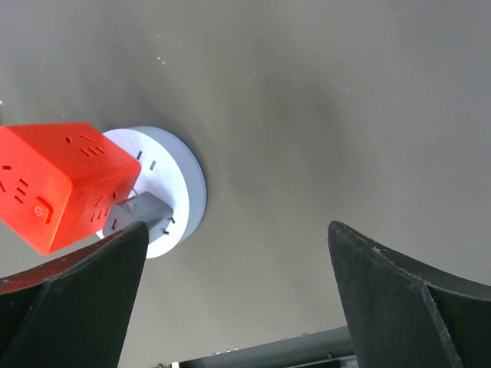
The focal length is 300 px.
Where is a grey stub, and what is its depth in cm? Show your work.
Location: (143, 207)
Edge pixels: (110, 212), (173, 220)
Span in the image = √((173 - 110)² + (220 - 212)²) = 64 px
Actual span ≈ 4.3 cm
Distance = focal length × actual span / span in the image = 300 × 4.3 / 64 = 20.2 cm
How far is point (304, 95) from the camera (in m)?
0.197
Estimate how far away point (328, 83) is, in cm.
19.1
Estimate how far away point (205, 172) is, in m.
0.234
